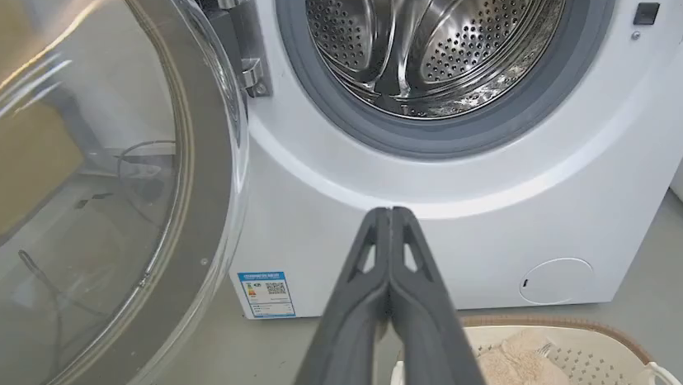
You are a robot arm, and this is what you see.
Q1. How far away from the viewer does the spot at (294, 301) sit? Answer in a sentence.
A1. The camera is 65.3 cm from the spot at (294, 301).

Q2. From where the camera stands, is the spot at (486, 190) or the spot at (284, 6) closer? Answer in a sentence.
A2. That would be the spot at (284, 6).

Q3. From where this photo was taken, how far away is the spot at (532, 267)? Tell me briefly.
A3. Depth: 57.6 cm.

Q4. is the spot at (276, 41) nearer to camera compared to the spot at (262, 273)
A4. yes

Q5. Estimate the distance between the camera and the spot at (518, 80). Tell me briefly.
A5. 47.4 cm or so.

